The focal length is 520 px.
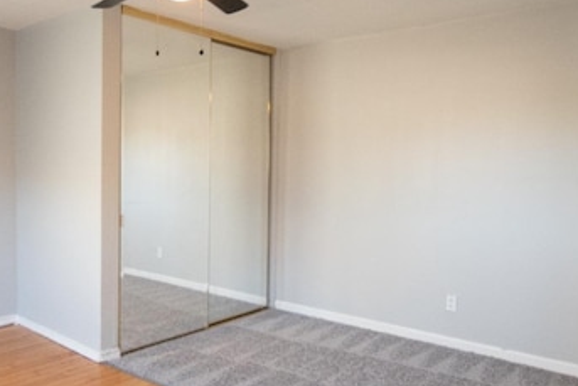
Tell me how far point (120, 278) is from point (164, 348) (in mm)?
624

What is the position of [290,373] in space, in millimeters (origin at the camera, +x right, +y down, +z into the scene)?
(-9, 1145, 3390)

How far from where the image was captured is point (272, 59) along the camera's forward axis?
191 inches

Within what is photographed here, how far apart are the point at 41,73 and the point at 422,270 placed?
10.7 feet

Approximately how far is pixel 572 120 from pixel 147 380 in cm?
311

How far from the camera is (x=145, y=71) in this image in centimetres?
370

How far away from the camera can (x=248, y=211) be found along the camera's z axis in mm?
4789

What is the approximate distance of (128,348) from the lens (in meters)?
3.53

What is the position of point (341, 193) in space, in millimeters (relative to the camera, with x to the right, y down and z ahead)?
(409, -2, 4561)

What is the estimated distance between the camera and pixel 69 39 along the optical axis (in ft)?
11.2

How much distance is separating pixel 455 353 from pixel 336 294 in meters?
1.03

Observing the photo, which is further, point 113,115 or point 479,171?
point 479,171

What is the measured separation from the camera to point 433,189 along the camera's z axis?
13.6 feet

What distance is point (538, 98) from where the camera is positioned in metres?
3.75

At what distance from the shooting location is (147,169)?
378cm

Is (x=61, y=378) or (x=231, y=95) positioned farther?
(x=231, y=95)

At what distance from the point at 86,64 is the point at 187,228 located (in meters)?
1.53

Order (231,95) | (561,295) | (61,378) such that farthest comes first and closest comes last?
(231,95), (561,295), (61,378)

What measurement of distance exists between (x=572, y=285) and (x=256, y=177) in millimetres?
2467

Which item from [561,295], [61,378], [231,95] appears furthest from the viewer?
[231,95]

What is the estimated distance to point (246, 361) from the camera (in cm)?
354

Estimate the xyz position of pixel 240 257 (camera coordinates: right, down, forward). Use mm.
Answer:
(-461, 577, 4718)

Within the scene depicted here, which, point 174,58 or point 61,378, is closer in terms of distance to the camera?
point 61,378
